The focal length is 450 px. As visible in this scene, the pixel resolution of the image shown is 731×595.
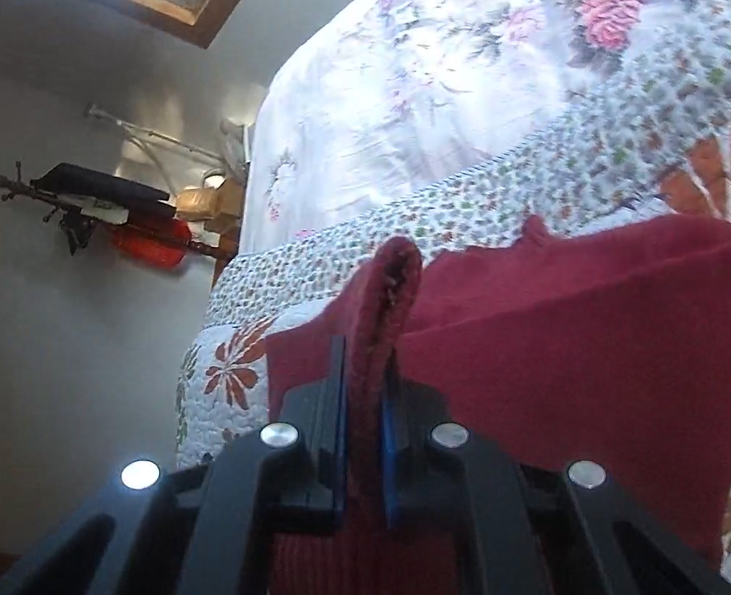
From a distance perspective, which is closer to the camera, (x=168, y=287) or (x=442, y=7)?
(x=442, y=7)

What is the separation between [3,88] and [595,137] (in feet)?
10.462

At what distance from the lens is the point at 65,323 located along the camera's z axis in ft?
7.047

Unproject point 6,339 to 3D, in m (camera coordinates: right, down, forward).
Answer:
(-2.016, 0.315, 1.898)

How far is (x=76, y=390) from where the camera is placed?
214.2cm

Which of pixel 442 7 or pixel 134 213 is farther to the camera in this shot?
pixel 134 213

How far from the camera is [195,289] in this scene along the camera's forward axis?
271.6 cm

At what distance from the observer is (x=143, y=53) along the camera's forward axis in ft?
6.498

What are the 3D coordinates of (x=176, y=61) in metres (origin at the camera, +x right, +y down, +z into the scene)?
(-1.066, -1.286, 2.068)

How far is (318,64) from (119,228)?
169.0cm

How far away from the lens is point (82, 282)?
223.4 cm

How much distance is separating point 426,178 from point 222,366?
1.480 feet

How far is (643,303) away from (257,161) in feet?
4.448

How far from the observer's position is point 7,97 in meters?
1.917

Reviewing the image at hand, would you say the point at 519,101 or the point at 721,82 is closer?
the point at 721,82

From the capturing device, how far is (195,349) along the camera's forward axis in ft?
2.535

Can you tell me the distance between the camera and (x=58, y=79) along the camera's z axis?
2042 mm

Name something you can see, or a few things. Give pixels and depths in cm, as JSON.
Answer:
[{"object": "wall coat rack", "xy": [98, 207], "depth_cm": 201.2}, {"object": "pink-flowered sheet", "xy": [468, 43], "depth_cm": 69.6}]
